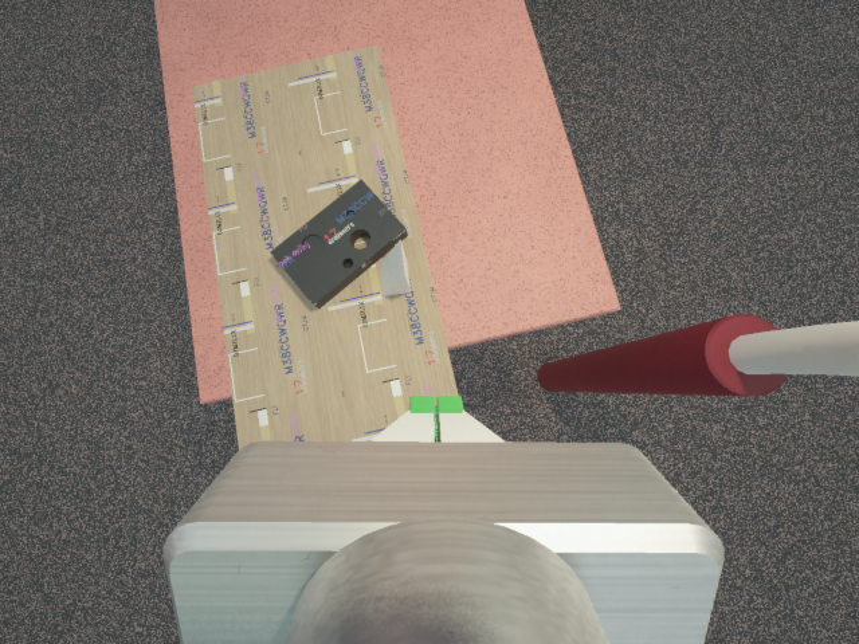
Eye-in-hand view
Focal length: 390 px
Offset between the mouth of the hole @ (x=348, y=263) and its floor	13 mm
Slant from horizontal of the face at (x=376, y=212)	0 deg
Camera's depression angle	80 deg
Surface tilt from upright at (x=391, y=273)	27 deg
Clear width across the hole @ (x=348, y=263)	13 mm
